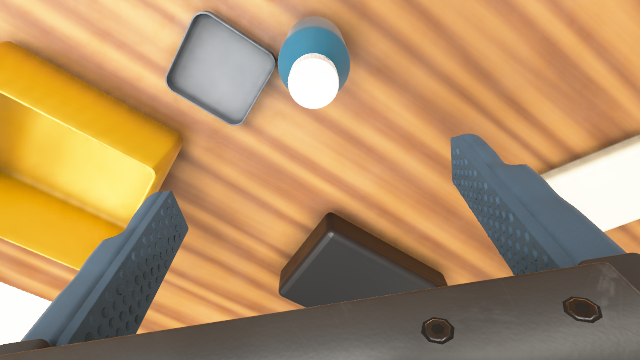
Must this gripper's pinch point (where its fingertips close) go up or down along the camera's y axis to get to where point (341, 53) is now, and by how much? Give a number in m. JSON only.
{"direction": "up", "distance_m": 0.110}

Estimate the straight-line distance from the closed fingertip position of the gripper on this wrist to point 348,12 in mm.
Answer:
323

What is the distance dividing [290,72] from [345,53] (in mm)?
70

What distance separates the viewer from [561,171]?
1.605 feet

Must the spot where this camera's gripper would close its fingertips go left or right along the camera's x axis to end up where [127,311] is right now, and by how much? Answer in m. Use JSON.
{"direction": "left", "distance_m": 0.054}

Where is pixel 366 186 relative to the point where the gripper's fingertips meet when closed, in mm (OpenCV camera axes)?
(67, 7, 366)

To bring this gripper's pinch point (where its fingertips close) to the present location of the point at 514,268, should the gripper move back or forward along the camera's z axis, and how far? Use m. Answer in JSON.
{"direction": "back", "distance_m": 0.051}

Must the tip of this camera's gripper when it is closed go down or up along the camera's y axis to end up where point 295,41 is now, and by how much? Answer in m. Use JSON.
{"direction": "up", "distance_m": 0.119}

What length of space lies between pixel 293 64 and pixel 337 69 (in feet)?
0.130

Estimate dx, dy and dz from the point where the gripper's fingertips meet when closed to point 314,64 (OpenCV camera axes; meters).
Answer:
(-0.001, -0.086, 0.121)

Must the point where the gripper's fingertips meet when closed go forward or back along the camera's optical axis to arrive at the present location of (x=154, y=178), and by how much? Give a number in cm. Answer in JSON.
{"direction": "forward", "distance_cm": 24.5}

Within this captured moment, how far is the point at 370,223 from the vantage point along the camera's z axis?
54.8 centimetres

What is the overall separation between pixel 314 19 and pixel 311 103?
0.449ft

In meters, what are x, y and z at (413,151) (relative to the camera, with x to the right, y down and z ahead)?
(0.122, -0.037, 0.494)

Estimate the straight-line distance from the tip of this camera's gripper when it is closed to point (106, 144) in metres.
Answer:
0.312

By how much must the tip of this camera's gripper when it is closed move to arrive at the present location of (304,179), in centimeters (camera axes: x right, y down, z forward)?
(-1.8, -0.3, 36.0)

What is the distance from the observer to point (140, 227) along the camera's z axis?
130mm

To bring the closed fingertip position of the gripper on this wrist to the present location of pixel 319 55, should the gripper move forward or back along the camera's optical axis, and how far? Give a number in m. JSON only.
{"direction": "forward", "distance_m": 0.131}

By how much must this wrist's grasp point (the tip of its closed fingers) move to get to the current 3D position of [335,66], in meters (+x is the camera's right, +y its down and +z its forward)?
(0.016, -0.095, 0.155)

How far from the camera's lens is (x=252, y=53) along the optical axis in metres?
0.432
